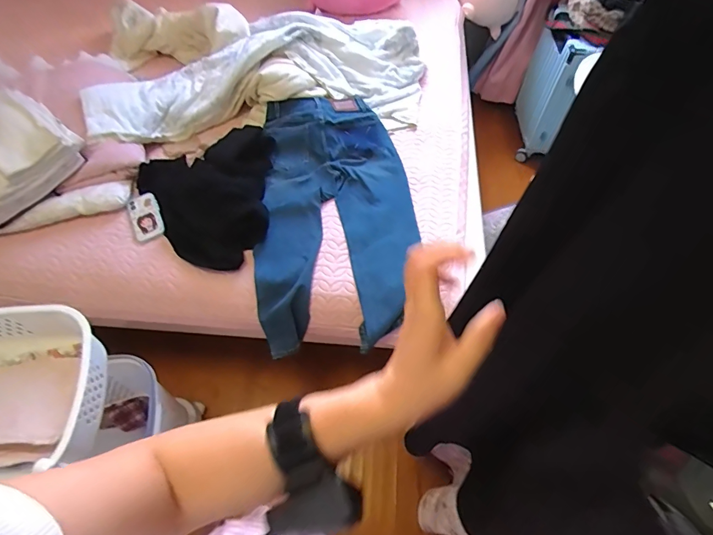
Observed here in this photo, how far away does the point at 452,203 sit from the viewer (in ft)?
3.67

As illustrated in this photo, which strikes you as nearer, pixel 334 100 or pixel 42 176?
pixel 42 176

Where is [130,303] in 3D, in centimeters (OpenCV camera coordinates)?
(-56.7, 9.0, 104.6)

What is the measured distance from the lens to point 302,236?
1058mm

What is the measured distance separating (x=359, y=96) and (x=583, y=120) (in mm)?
1180

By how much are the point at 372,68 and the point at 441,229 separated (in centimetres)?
61.4

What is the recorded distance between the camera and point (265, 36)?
3.936 ft

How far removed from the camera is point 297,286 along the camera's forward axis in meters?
0.98

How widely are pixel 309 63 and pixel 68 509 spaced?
1.24 m

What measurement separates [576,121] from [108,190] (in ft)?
3.81

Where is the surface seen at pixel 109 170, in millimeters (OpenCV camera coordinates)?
(-656, -256, 1109)

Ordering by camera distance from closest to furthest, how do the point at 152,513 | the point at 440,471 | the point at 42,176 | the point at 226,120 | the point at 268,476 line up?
1. the point at 152,513
2. the point at 268,476
3. the point at 42,176
4. the point at 440,471
5. the point at 226,120

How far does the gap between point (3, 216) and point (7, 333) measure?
46.1 centimetres

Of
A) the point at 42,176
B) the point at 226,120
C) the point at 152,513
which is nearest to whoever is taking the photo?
the point at 152,513

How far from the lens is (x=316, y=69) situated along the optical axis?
1.25 meters

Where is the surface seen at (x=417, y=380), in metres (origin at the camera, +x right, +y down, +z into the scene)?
(0.043, 0.079, 0.292)

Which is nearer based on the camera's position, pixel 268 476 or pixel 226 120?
pixel 268 476

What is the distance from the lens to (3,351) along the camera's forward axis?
76.7 centimetres

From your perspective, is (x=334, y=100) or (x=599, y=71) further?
(x=334, y=100)

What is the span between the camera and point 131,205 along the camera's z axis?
1128mm

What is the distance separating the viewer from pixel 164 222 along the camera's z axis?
110.5 centimetres

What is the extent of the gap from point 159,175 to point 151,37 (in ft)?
1.69

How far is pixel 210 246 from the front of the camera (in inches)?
40.68
